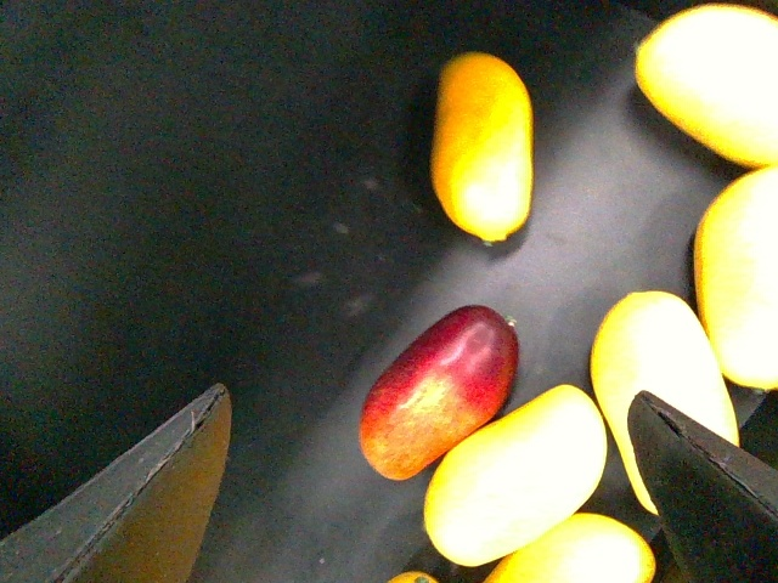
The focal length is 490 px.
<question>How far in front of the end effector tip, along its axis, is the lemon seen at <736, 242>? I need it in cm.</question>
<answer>14.0cm</answer>
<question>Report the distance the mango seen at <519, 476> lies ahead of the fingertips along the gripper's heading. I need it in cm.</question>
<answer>8.5cm</answer>
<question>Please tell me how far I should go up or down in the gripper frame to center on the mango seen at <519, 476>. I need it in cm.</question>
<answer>12.4cm down</answer>
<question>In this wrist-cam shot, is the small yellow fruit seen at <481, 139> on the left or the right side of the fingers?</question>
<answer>right</answer>
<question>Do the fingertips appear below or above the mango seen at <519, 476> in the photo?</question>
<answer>above</answer>
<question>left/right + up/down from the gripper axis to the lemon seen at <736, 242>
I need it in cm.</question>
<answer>16.0cm to the right, then 2.3cm down</answer>
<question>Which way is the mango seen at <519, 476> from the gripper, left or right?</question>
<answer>right</answer>
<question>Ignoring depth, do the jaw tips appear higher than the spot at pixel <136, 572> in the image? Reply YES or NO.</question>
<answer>YES</answer>
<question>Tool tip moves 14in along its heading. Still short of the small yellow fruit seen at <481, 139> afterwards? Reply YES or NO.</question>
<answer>NO</answer>
